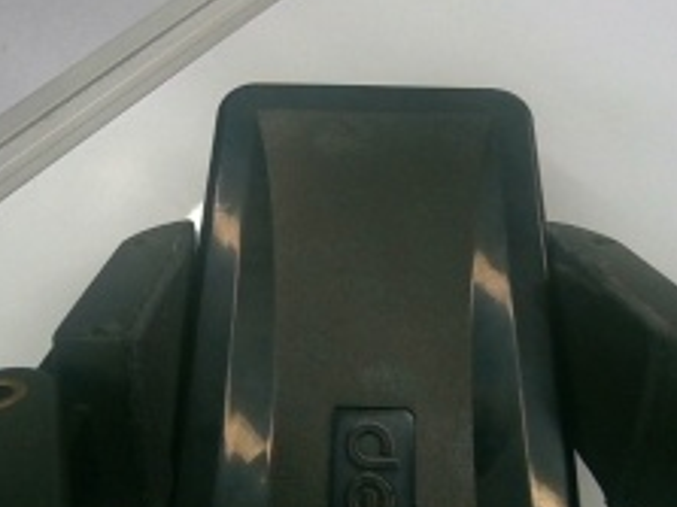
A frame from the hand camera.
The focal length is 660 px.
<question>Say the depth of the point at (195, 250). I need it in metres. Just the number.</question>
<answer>0.095</answer>
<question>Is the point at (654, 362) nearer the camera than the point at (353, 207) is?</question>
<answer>Yes</answer>
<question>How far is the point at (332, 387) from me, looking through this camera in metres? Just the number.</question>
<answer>0.079</answer>
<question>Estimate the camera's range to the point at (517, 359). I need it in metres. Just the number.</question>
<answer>0.082</answer>
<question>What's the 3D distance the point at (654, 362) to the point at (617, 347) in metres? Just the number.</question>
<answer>0.006</answer>
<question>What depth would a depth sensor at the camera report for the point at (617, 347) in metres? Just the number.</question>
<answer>0.076</answer>
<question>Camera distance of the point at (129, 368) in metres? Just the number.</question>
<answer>0.068</answer>
